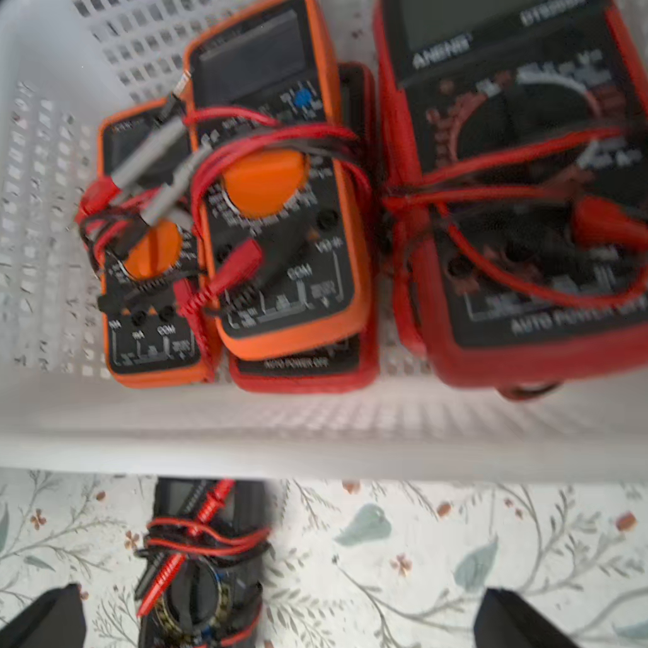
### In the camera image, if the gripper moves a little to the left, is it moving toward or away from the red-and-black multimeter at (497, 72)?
Away from

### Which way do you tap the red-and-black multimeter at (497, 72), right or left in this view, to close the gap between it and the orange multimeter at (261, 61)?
Left

